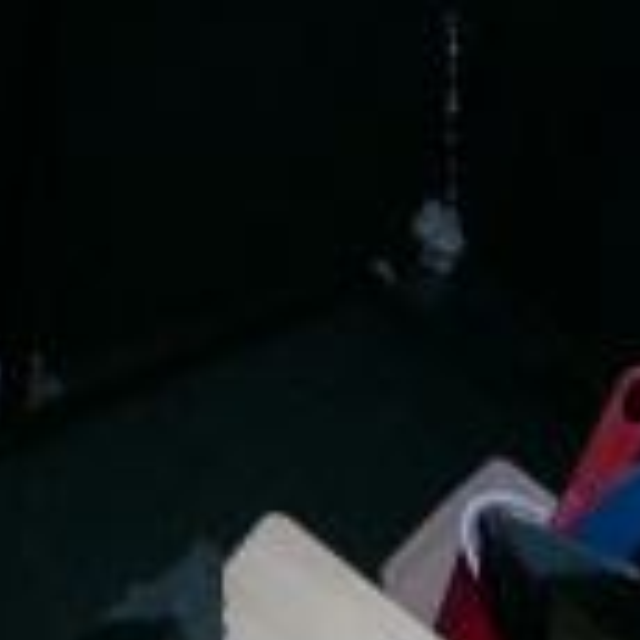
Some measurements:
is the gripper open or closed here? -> Can't tell, the jaws aren't clearly visible.
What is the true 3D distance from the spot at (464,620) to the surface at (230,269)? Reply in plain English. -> Straight-line distance, the spot at (464,620) to the surface at (230,269): 0.273 metres.
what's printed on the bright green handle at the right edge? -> It's red, not green, and no print is readable.
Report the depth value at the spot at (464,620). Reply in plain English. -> The spot at (464,620) appears at a camera distance of 0.359 metres.
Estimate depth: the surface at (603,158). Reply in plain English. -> The image puts the surface at (603,158) at a depth of 0.805 metres.
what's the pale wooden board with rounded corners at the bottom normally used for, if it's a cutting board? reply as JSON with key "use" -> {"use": "chopping and slicing food"}
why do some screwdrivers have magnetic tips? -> The magnet holds steel screws on the tip so they don't drop while being started.
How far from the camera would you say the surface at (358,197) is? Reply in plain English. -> The estimated depth of the surface at (358,197) from the camera is 0.690 metres.
